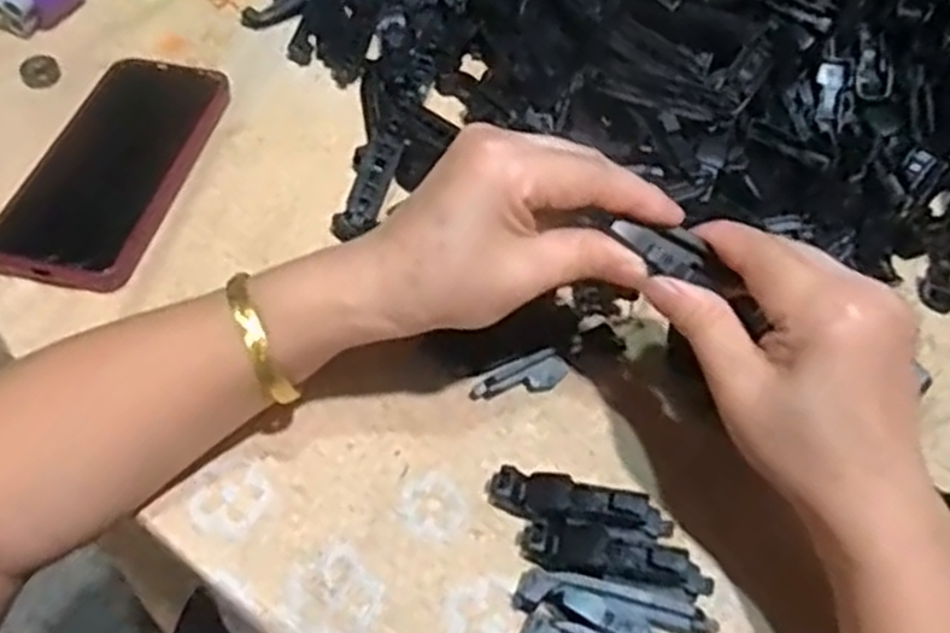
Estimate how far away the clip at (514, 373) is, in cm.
40.7
